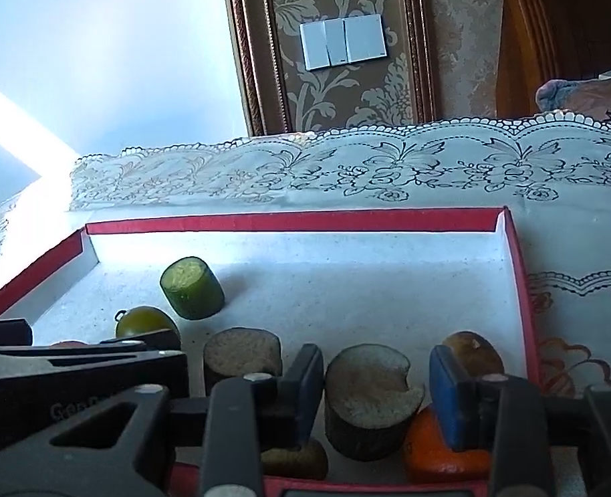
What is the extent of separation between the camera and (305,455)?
5.87 inches

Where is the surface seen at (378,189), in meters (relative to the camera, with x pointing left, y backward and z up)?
(-0.061, -0.420, 0.050)

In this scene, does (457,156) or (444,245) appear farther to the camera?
(457,156)

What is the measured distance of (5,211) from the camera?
59.1 centimetres

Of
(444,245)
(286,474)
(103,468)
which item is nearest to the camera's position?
(103,468)

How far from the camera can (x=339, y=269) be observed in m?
0.303

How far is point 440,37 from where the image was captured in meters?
1.027

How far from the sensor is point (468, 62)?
1.076 meters

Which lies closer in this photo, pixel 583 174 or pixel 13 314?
pixel 13 314

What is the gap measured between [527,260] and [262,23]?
711mm

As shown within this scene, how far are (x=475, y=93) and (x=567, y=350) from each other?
104.2 cm

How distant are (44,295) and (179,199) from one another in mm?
194

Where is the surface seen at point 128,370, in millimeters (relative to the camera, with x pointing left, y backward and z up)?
(53, -139, -36)

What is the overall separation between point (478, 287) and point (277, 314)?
0.113 metres

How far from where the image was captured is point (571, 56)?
40.16 inches

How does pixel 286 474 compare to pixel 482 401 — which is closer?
pixel 482 401

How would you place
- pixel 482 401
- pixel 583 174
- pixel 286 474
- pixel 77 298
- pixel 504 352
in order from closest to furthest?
pixel 482 401 → pixel 286 474 → pixel 504 352 → pixel 77 298 → pixel 583 174

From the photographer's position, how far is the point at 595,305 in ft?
0.737

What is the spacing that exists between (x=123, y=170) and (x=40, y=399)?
1.913 ft

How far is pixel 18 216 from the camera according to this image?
553 millimetres

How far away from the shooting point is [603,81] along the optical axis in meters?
0.965

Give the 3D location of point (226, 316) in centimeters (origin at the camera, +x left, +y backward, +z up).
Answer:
(4.6, -28.5, -3.9)

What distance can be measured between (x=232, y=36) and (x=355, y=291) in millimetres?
671
